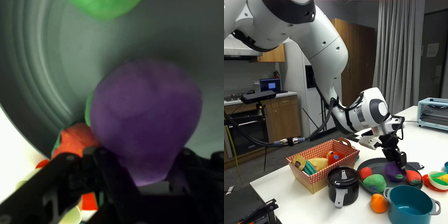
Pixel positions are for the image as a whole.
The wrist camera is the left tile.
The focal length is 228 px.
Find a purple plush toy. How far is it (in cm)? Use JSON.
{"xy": [145, 102], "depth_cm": 11.7}
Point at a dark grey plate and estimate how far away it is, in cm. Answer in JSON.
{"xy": [77, 62], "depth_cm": 18.3}
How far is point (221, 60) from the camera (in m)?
0.153
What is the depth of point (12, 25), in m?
0.170
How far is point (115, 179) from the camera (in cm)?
9.6
